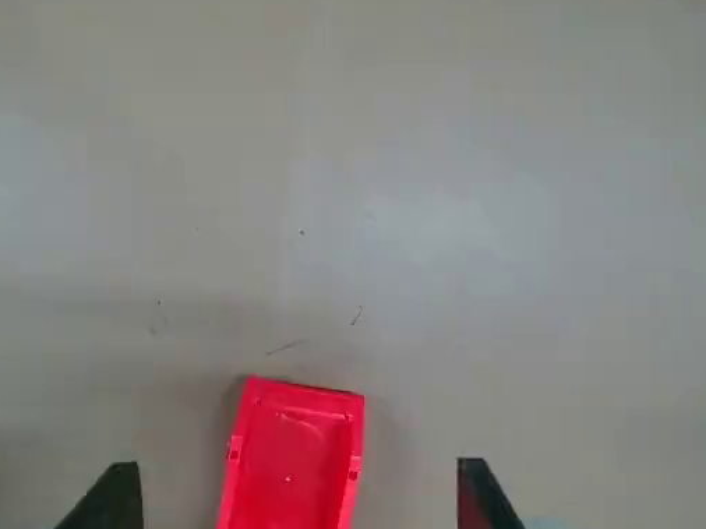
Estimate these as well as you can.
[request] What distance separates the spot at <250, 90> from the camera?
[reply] Looks like 52 cm.
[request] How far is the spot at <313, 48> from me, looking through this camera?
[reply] The depth is 52 cm.
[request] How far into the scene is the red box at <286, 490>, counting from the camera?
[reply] Somewhere near 52 cm.
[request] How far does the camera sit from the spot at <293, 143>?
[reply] Close to 52 cm.
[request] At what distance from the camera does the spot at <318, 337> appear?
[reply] Its depth is about 52 cm.
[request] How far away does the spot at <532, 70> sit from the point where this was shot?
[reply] 53 cm from the camera.
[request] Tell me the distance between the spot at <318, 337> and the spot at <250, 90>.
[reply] Just about 25 cm.
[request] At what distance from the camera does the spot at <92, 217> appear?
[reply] The depth is 51 cm.
